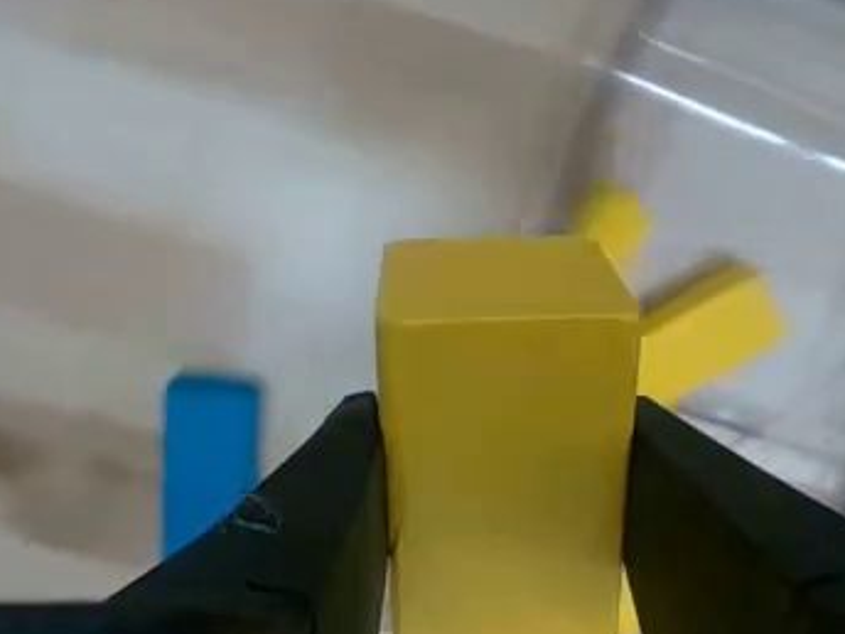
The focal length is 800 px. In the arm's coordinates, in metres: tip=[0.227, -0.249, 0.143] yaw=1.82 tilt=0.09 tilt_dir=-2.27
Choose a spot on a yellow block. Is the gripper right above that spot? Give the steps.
Yellow block: at (615, 219)
Spot straight below the gripper: (517, 438)
Error right in the image ≈ 0.033 m
Error up in the image ≈ 0.006 m
Image right, in the arm's axes = (cos(yaw), sin(yaw)) = (cos(1.82), sin(1.82)) = (-0.247, 0.969)
Image up, in the arm's axes = (-sin(yaw), cos(yaw)) = (-0.969, -0.247)
Move = error right · image right + error up · image up = 0.033 · (-0.247, 0.969) + 0.006 · (-0.969, -0.247) = (-0.014, 0.030) m
Target = tip + move = (0.227, -0.249) + (-0.014, 0.030) = (0.213, -0.219) m
Distance to move = √((-0.014)² + 0.030²) = 0.033 m
Lined up (within 0.02 m)? 0.033 ≥ 0.02, so no
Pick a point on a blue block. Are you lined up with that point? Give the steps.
Blue block: at (210, 404)
Spot straight below the gripper: (517, 438)
Error right in the image ≈ -0.093 m
Error up in the image ≈ -0.058 m (measured in the arm's xy plane; from this camera angle, the point appears above the landing spot)
Image right, in the arm's axes = (cos(yaw), sin(yaw)) = (cos(1.82), sin(1.82)) = (-0.247, 0.969)
Image up, in the arm's axes = (-sin(yaw), cos(yaw)) = (-0.969, -0.247)
Move = error right · image right + error up · image up = -0.093 · (-0.247, 0.969) + (-0.058) · (-0.969, -0.247) = (0.079, -0.076) m
Target = tip + move = (0.227, -0.249) + (0.079, -0.076) = (0.306, -0.325) m
Distance to move = √(0.079² + (-0.076)²) = 0.110 m
Lined up (within 0.02 m)? 0.110 ≥ 0.02, so no
